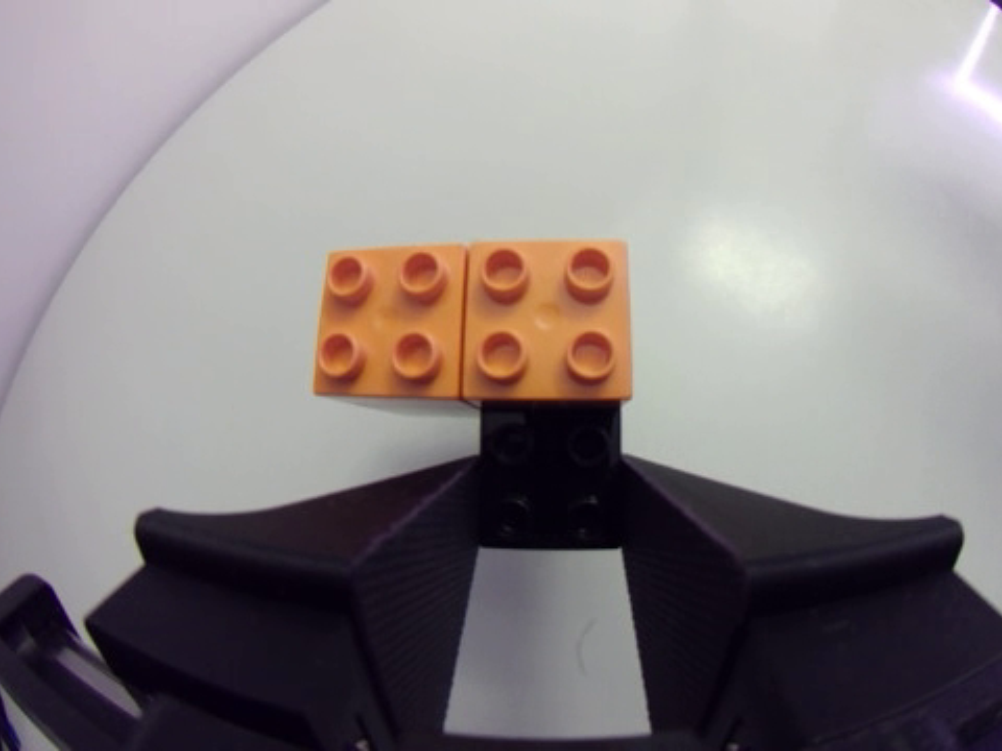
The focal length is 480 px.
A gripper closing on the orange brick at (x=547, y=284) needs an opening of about 0.031m.
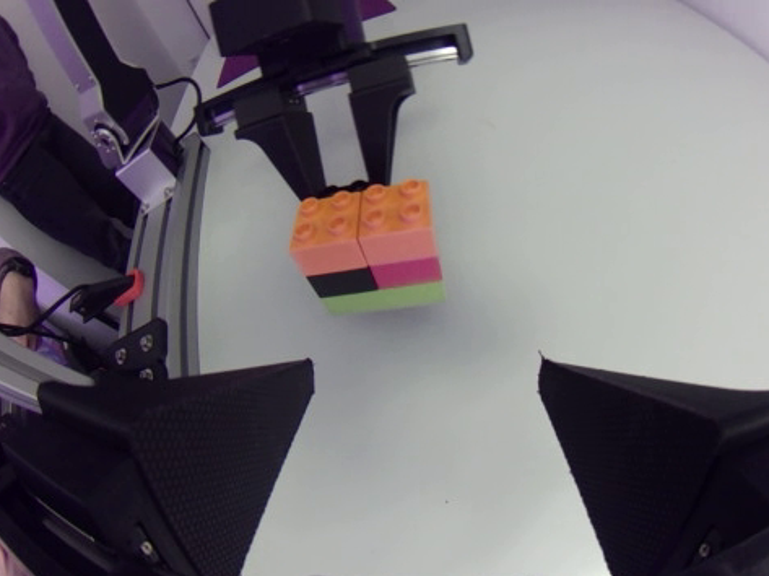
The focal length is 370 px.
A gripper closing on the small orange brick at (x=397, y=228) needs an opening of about 0.030m.
